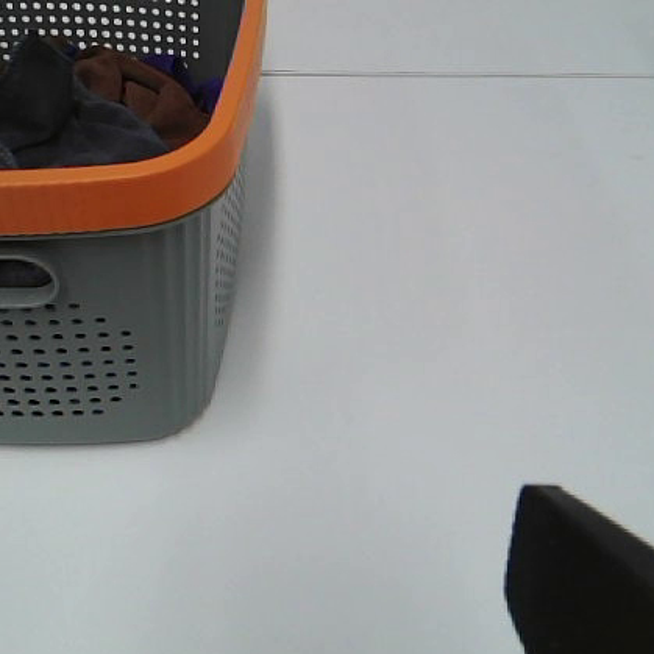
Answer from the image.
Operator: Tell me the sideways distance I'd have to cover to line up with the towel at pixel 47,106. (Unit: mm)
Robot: left: 114 mm
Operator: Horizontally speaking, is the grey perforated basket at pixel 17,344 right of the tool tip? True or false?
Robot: false
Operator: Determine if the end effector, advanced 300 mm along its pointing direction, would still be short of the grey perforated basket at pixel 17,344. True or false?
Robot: false
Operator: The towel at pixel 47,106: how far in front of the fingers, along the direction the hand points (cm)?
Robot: 38.3 cm
